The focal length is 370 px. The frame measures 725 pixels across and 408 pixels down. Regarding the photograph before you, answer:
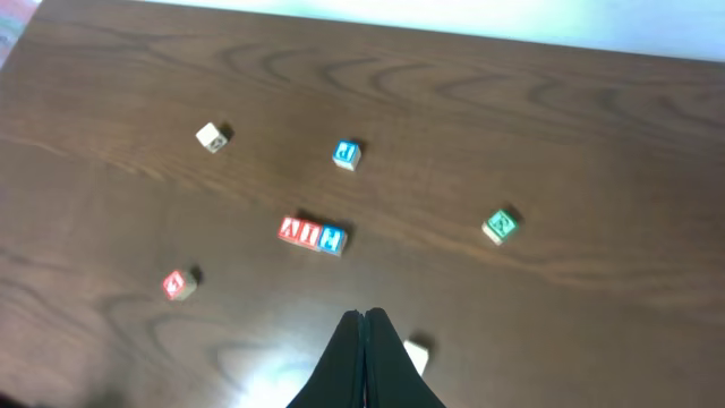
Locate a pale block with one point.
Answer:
[418,357]

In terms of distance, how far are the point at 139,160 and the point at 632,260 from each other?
0.757 meters

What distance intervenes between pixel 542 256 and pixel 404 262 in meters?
0.176

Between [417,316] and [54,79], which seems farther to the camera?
[54,79]

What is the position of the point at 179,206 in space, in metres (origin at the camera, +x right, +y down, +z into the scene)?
(-0.291, 0.008, 0.595)

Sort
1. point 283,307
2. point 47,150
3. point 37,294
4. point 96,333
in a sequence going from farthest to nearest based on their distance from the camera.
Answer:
point 47,150, point 37,294, point 96,333, point 283,307

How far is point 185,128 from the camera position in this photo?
0.637m

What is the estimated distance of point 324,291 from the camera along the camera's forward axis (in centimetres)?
51.1

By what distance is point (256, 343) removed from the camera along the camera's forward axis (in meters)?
0.508

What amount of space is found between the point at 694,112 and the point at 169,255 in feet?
2.550

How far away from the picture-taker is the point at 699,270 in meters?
0.433

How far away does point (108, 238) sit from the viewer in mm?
604

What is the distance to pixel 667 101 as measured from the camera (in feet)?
1.629

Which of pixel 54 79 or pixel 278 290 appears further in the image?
pixel 54 79

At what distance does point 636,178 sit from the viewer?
1.563 ft

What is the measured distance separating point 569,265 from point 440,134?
0.810 feet

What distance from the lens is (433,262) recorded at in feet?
1.623

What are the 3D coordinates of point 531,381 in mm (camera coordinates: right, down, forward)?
(205, 213, 433)
